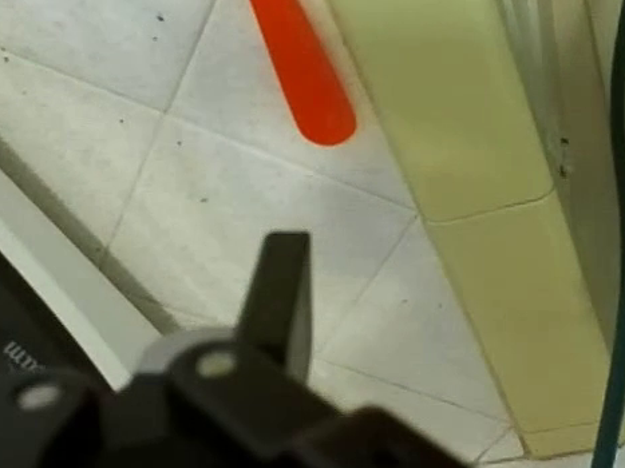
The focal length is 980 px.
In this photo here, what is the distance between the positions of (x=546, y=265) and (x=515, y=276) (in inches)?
0.57

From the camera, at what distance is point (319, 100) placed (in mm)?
361

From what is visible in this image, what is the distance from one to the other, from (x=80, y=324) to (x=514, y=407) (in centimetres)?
21.7

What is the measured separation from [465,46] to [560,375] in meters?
0.193

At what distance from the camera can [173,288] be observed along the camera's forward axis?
459 millimetres

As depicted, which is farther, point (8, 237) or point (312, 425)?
point (8, 237)

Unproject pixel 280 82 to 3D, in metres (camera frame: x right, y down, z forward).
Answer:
(-0.011, -0.056, 0.357)

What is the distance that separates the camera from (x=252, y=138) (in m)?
0.384

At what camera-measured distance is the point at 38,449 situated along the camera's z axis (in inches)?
4.07

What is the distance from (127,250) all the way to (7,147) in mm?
71

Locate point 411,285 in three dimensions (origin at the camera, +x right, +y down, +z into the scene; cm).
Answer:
(4.4, 2.3, 43.5)

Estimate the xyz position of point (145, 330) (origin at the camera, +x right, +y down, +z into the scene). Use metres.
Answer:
(-0.071, 0.041, 0.430)

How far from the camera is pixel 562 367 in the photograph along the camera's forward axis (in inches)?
18.10

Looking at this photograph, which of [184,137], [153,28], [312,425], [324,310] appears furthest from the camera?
[324,310]

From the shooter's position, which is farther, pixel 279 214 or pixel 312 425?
pixel 279 214

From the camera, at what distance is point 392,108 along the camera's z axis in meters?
0.361

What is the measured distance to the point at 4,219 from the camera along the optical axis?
372 millimetres

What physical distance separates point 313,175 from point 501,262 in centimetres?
8.9

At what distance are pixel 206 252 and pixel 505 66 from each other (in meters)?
0.163

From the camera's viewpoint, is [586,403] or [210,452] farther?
[586,403]

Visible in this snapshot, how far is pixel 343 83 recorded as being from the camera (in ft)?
1.177

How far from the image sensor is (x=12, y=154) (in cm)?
40.7

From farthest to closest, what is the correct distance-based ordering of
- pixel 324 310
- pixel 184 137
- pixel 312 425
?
pixel 324 310
pixel 184 137
pixel 312 425
